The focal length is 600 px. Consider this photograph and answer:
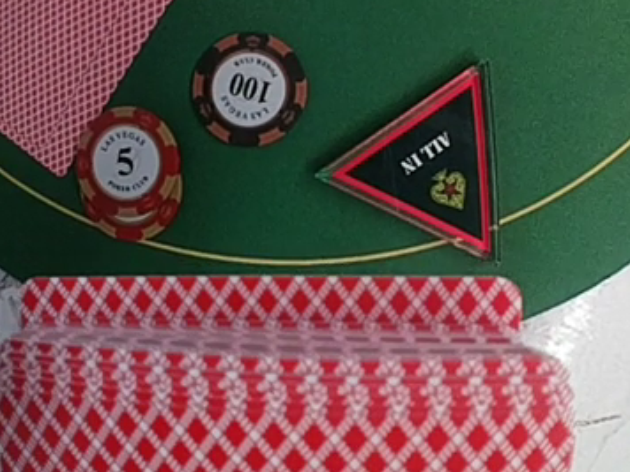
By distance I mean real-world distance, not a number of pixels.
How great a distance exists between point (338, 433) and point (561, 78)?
180 millimetres

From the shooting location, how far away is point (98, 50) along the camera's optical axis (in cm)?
20.4

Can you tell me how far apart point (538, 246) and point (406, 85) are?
0.074m

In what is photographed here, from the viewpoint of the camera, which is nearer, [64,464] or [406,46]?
[64,464]

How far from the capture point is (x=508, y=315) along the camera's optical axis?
63mm

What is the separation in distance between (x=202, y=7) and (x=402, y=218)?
0.102m

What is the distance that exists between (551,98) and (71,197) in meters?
0.180

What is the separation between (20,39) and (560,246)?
21.9 cm

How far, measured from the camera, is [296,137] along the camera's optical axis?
0.204 metres

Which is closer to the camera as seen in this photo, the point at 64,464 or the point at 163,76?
the point at 64,464

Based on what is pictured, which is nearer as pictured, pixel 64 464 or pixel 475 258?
pixel 64 464

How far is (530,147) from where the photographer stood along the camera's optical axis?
0.653ft

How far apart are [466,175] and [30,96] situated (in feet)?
0.540

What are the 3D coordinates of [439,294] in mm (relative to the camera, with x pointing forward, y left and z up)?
(64, -14, -6)

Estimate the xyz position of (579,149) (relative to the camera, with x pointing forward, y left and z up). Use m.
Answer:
(0.198, -0.095, 0.030)

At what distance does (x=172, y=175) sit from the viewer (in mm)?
203

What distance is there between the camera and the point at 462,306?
6.4 cm

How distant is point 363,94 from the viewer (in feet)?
0.657

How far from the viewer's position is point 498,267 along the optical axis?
207mm

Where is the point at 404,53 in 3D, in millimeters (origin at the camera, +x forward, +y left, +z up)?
(197, -31, 62)

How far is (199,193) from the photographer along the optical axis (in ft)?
0.689
